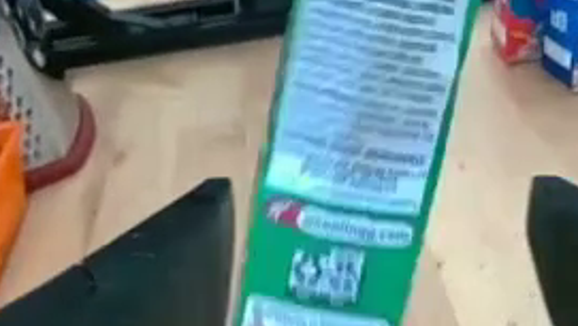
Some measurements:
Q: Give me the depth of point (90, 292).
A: Approx. 69 millimetres.
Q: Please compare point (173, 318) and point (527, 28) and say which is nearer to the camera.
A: Point (173, 318).
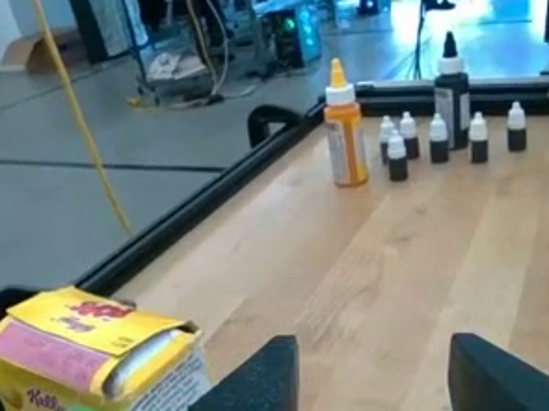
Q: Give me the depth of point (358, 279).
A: Approx. 438 millimetres.
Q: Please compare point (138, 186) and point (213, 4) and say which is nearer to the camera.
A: Point (138, 186).
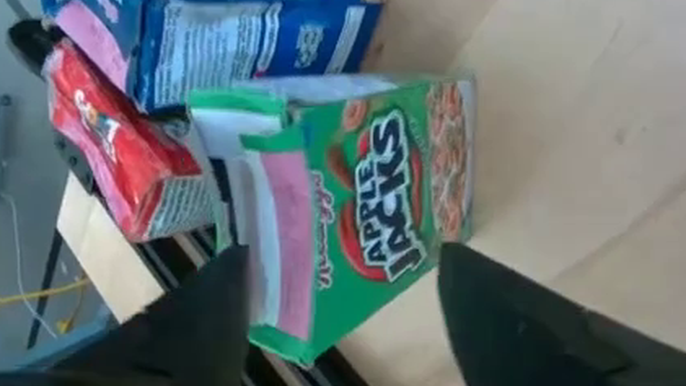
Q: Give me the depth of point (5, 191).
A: Approx. 2717 millimetres.
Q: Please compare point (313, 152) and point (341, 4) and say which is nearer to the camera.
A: Point (313, 152).
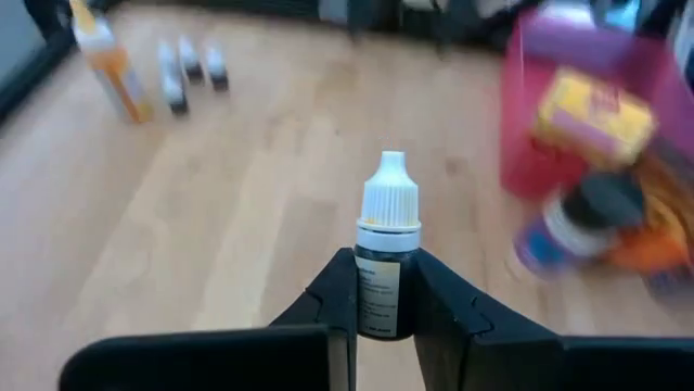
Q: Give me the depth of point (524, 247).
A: Approx. 292 millimetres.
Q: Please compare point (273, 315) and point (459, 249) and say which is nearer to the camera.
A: Point (273, 315).
